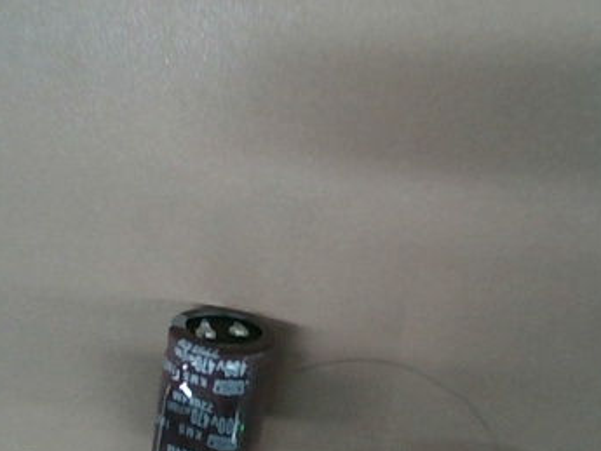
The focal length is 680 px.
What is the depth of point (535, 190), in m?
0.178
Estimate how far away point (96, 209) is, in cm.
19.5
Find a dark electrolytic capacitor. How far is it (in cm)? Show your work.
Pixel: (216, 373)
Edge pixels: (157, 419), (256, 437)
Size in the image = sqrt((256 - 157)^2 + (437 - 419)^2) = 101 px
Real size: about 2.8 cm
Distance = focal length * real size / size in the image = 680 * 2.8 / 101 = 18.9 cm
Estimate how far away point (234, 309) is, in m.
0.198
